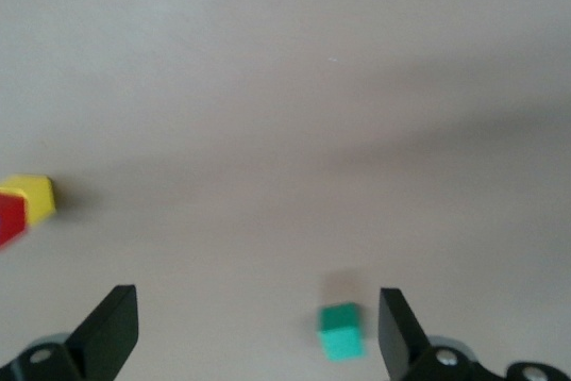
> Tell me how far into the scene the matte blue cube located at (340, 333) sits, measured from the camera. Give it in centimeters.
around 52.2 cm
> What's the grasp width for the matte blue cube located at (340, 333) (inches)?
around 2.0 in
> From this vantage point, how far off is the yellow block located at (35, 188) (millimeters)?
around 519 mm
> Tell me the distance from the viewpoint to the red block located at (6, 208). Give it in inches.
around 18.5 in
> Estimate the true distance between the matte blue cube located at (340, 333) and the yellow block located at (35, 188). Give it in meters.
around 0.430 m
